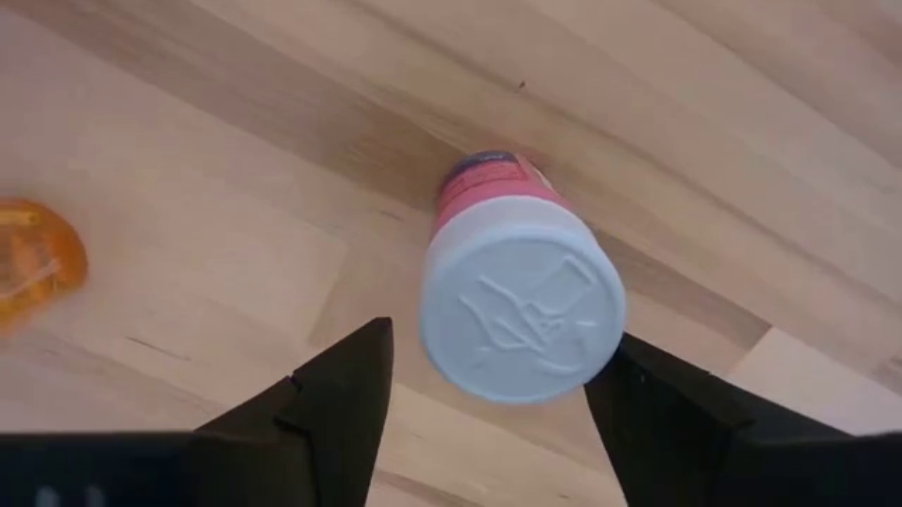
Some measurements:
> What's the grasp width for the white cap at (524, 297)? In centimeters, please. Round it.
My estimate is 3 cm.
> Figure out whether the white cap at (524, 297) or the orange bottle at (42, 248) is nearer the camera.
Should be the white cap.
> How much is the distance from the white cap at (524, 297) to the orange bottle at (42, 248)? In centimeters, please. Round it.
They're about 17 cm apart.
